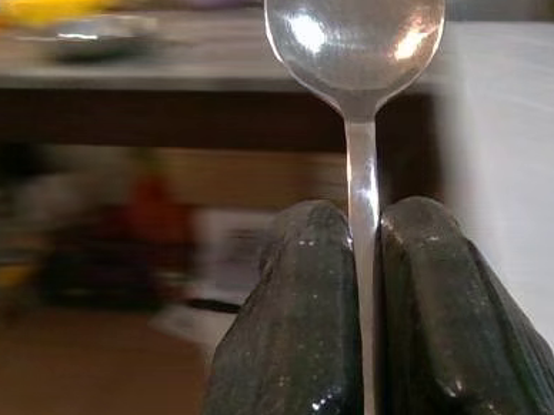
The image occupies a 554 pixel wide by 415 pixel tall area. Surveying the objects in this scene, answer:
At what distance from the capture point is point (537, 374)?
0.058m

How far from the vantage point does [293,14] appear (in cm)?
12.4

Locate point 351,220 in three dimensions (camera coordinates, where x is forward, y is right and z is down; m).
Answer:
(0.099, 0.013, 0.002)

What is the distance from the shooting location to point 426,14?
0.391 ft

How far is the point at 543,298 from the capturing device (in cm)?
21.7

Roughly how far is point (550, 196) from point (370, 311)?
0.843 feet

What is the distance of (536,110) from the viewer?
17.31 inches

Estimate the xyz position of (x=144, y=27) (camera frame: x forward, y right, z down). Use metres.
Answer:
(0.842, -0.188, -0.259)

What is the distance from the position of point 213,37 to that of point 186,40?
39 millimetres

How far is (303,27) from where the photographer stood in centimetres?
12.3

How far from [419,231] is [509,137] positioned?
34.6 centimetres

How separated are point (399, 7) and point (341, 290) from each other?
7.5cm

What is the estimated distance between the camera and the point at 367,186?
0.106 meters

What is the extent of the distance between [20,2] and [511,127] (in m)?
0.749

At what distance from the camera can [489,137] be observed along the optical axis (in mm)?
396

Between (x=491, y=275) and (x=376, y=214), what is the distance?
1.20 inches

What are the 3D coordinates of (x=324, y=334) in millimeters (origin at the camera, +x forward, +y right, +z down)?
(62, 5, 14)

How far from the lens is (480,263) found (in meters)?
0.073
